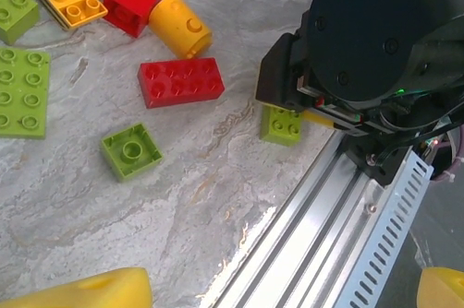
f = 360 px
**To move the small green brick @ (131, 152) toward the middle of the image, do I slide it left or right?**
right

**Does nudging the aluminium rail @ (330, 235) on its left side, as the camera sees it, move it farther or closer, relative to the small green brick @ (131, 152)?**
farther

